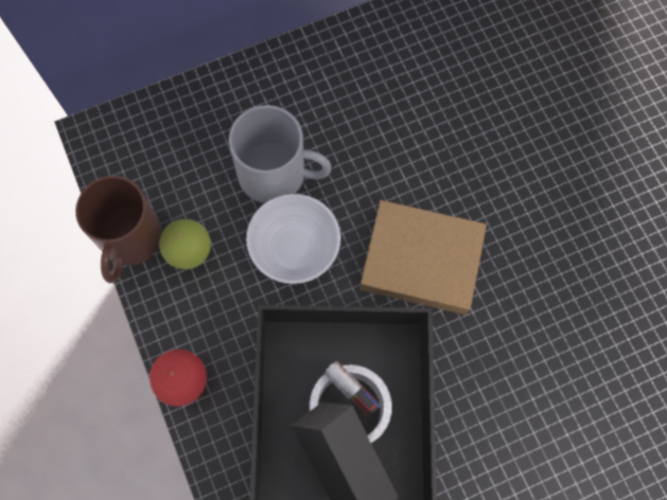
**When you look at this picture and think about how far things are from the camera, which would you say is nearer, the mug at column 268, row 149 or the block at column 345, row 461?**
the block

**When you look at this picture and think about how far things are from the camera, which would you say is nearer, the spot at column 154, row 51 or the bowl at column 293, row 238?**
the bowl at column 293, row 238

**Judging from the image, how far is the bowl at column 293, row 238 from the mug at column 268, row 149?**
about 0.128 m

